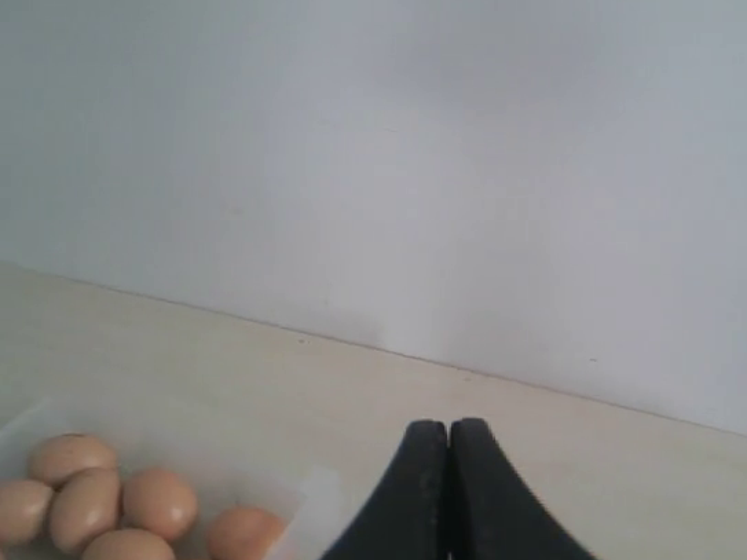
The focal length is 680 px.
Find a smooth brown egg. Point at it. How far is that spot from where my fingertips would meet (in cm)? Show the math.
Where the fingertips would meet: pixel (446, 472), depth ≈ 12.0 cm
Smooth brown egg: pixel (84, 513), depth ≈ 43.6 cm
Forward = object depth − fingertip depth = 43.6 − 12.0 = 31.6 cm
Right of the fingertips ≈ -22.7 cm
Down from the fingertips ≈ 11.4 cm
Straight-line distance = √(forward² + right² + down²) = √(31.6² + (-22.7)² + 11.4²) = 40.5 cm
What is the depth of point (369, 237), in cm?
57.9
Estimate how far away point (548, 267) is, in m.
0.537
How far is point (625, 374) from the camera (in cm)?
56.6
